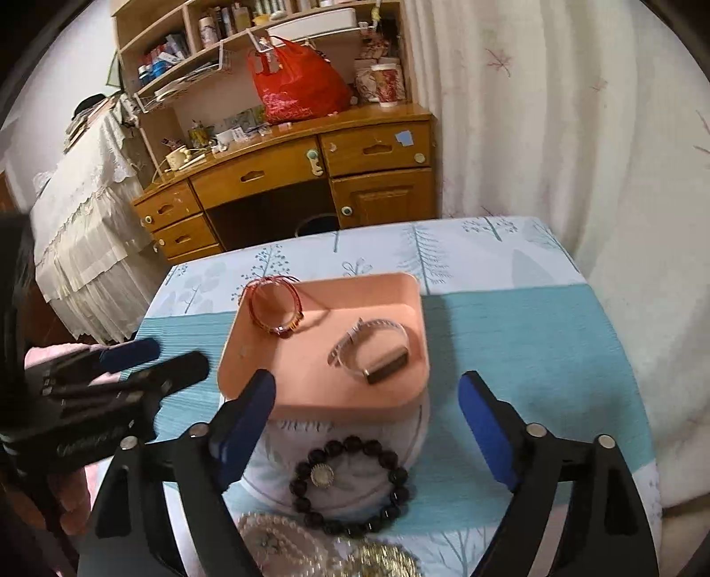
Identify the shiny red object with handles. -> a red plastic bag
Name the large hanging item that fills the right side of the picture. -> a pale curtain
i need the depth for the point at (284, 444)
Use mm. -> Maybe 196 mm.
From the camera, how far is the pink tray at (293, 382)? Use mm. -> Roughly 234 mm from the viewpoint.
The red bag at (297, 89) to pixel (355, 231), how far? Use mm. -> That's roughly 761 mm.
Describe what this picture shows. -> A black two-fingered gripper is over a teal and white table holding a pink tray with two bracelets in it, a dark bead bracelet and some beaded jewelry, with a wooden desk and a pale curtain behind.
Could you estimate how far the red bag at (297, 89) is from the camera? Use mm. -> That's 710 mm.
